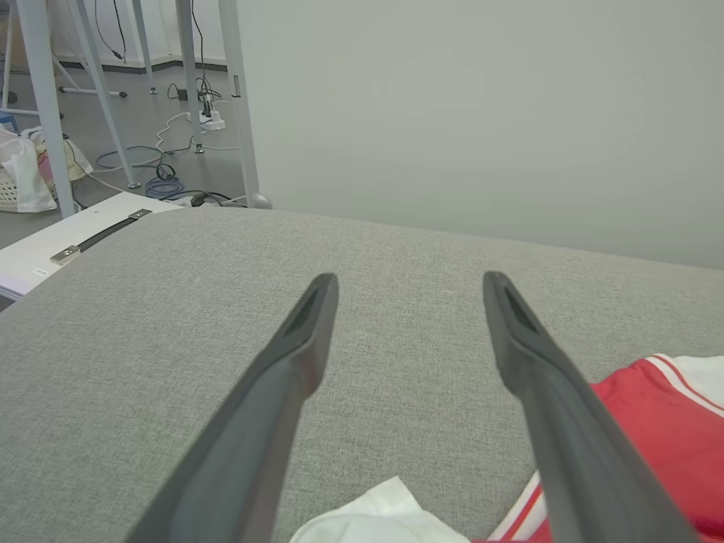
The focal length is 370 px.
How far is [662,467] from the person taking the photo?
0.194 metres

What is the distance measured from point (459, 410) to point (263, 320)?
16.2 centimetres

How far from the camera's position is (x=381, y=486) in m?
0.196

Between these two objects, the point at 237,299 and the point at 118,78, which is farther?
the point at 118,78

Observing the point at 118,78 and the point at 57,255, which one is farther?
the point at 118,78

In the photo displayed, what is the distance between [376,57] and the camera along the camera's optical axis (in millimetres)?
531

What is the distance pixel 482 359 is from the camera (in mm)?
266

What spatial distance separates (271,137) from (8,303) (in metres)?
0.518

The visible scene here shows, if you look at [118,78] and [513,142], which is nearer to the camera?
[513,142]

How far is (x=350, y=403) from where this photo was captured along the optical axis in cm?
23.9

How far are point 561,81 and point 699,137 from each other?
0.228 metres

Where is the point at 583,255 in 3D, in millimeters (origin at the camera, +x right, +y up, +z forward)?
(255, 19, 402)

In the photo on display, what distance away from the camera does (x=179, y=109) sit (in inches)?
80.27

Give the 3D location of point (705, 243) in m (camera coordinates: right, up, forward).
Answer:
(0.597, 0.048, 0.575)

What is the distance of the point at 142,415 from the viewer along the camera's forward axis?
235 mm

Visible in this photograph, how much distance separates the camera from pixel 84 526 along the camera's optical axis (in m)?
0.189

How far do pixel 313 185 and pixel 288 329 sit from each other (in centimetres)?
63.7

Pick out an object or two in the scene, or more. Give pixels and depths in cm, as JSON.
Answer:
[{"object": "garment", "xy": [705, 452], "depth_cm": 19.7}]
